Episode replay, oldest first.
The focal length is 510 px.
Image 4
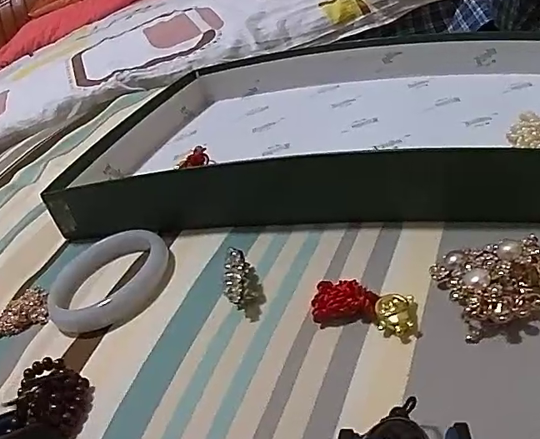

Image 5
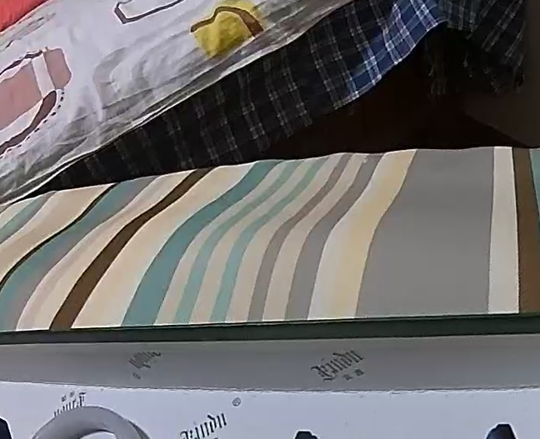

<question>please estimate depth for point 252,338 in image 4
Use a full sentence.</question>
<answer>The camera is separated from point 252,338 in image 4 by 18.8 cm.</answer>
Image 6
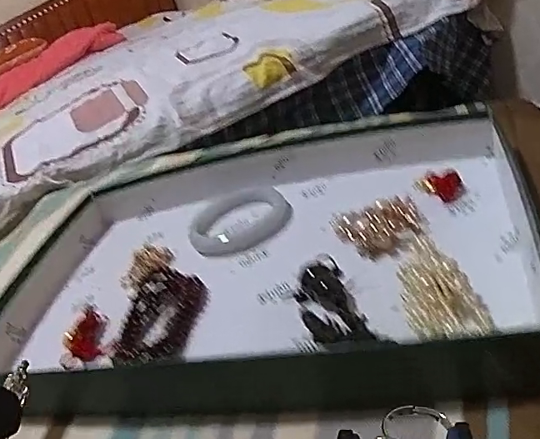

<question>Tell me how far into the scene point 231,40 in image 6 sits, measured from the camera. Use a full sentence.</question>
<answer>The distance from the camera to point 231,40 in image 6 is 91.5 cm.</answer>
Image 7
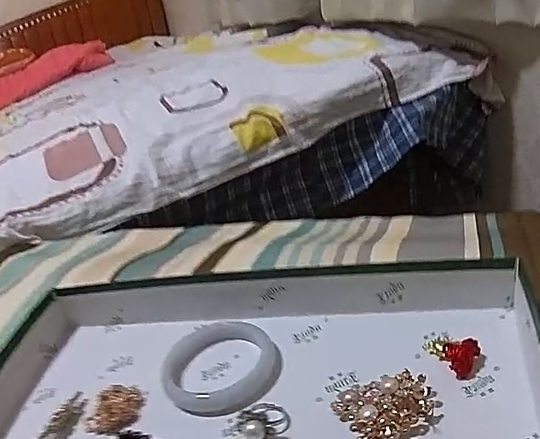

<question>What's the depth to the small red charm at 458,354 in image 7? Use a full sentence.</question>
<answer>By my estimate, the small red charm at 458,354 in image 7 is 23.8 cm from the camera.</answer>
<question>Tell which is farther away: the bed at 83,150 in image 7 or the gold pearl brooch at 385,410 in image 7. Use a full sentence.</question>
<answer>Between the bed at 83,150 in image 7 and the gold pearl brooch at 385,410 in image 7, the object deeper in the scene is the bed.</answer>
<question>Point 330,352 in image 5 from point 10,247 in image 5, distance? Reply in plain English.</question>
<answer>Straight-line distance, point 330,352 in image 5 to point 10,247 in image 5: 29.4 cm.</answer>
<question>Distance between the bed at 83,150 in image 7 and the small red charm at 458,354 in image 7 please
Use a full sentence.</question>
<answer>The segment joining the bed at 83,150 in image 7 and the small red charm at 458,354 in image 7 has a length of 69.0 cm.</answer>
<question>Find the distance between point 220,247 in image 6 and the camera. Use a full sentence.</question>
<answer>Point 220,247 in image 6 lies at roughly 32.1 cm from the camera.</answer>
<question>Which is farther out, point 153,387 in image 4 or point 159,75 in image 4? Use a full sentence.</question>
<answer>Of point 153,387 in image 4 and point 159,75 in image 4, the one with the larger depth is point 159,75 in image 4.</answer>
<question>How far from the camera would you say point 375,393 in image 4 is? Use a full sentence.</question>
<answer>The camera sees point 375,393 in image 4 at a depth of 14.9 cm.</answer>
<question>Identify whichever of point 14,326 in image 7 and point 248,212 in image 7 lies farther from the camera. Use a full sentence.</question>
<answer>When point 14,326 in image 7 and point 248,212 in image 7 are compared by camera distance, the farther is point 248,212 in image 7.</answer>
